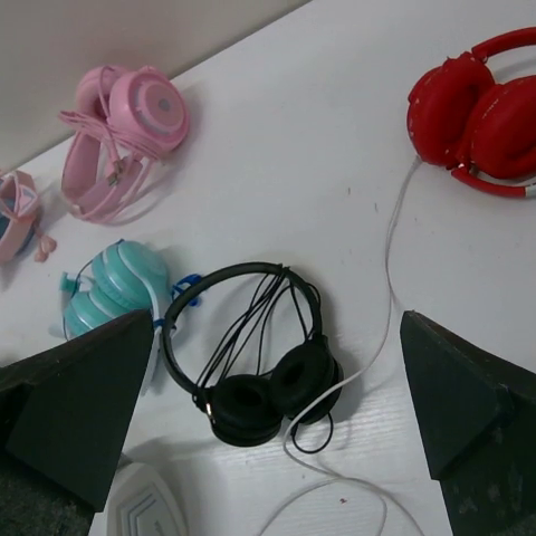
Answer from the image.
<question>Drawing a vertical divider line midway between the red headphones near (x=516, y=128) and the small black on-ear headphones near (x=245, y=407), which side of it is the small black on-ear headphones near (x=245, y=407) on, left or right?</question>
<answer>left</answer>
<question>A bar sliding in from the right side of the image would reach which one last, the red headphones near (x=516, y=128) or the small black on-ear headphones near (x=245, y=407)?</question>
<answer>the small black on-ear headphones</answer>
